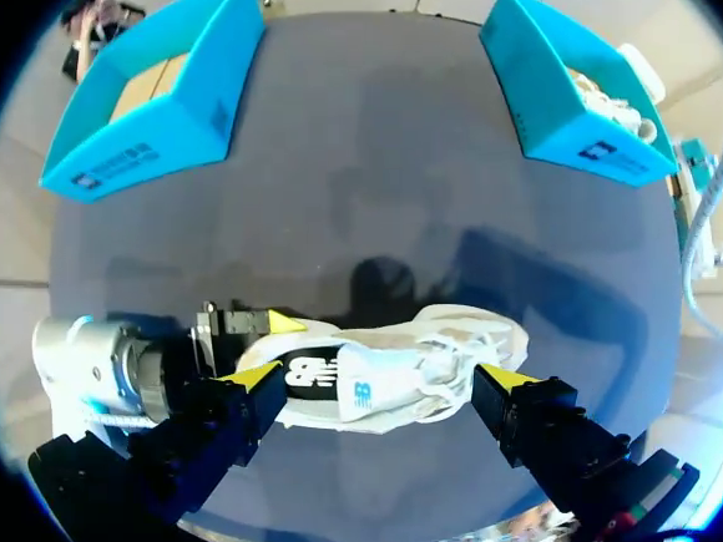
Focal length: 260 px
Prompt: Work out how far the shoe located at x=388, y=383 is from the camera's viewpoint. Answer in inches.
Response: Roughly 7.3 inches.

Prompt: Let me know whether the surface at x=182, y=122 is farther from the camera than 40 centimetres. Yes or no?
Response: No.

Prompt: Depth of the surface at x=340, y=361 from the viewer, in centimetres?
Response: Roughly 17.8 centimetres.

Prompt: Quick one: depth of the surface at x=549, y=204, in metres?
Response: Roughly 0.296 metres.

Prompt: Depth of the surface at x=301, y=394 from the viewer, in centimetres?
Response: Roughly 23.3 centimetres.

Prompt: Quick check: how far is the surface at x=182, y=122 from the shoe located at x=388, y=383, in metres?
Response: Roughly 0.312 metres.

